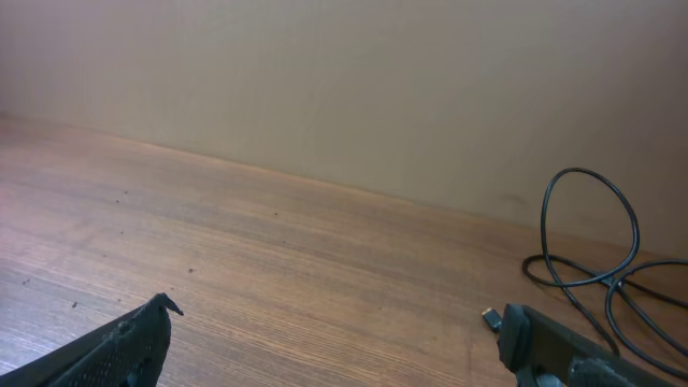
Which has the larger distance to the camera, point x=567, y=148 or point x=109, y=120? Reply in plain English.
Answer:
Probably point x=109, y=120.
Checking: how far is point x=454, y=58 from point x=157, y=137? Reply in plain English.
Answer:
~58.9 centimeters
How far is point x=428, y=195 beyond point x=382, y=332 as seen from the camera? Reply in plain English.
Answer:
That's about 28.1 centimeters.
